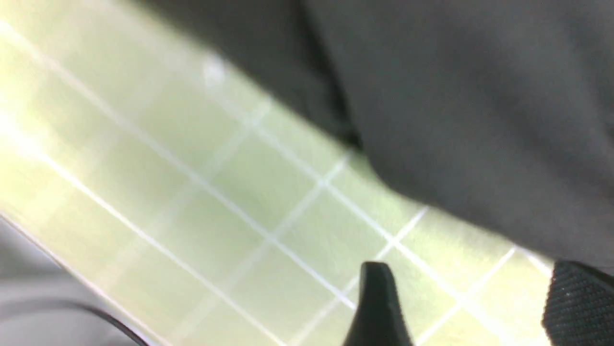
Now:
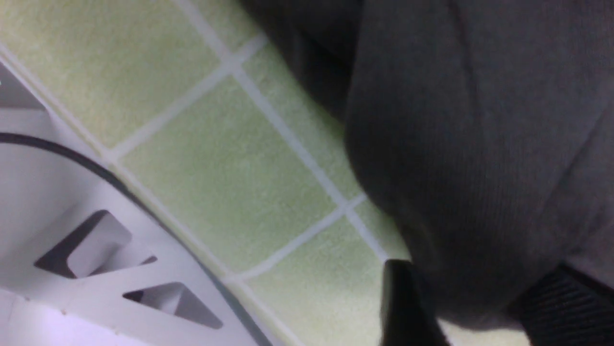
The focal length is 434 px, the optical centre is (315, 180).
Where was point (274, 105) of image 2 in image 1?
[166, 246]
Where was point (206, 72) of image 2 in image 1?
[132, 239]
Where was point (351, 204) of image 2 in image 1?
[219, 288]
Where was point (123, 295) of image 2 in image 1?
out of view
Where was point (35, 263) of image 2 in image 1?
out of view
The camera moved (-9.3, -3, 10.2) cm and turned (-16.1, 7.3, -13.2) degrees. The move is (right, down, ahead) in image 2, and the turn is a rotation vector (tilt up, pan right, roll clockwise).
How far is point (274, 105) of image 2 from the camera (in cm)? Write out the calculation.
In image 1: (166, 246)
Lens distortion: small
Corrected for the turn = (166, 246) rotated by (16.1, -7.3, 13.2) degrees = (102, 79)
Parallax in x = 102 − 274 = -172 px
Pixels from centre = 102 − 315 = -213 px
Depth = (focal length × move right − pixels from centre × move ahead) ÷ parallax = (434 × (-9.3) − (-213) × 10.2) ÷ (-172) = (-4036.2 − (-2172.6)) ÷ (-172) = -1863.6 ÷ (-172) = 10.8 cm
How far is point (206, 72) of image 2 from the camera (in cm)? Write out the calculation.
In image 1: (132, 239)
Lens distortion: small
Corrected for the turn = (132, 239) rotated by (16.1, -7.3, 13.2) degrees = (64, 63)
Parallax in x = 64 − 206 = -142 px
Pixels from centre = 64 − 315 = -251 px
Depth = (focal length × move right − pixels from centre × move ahead) ÷ parallax = (434 × (-9.3) − (-251) × 10.2) ÷ (-142) = (-4036.2 − (-2560.2)) ÷ (-142) = -1476 ÷ (-142) = 10.4 cm
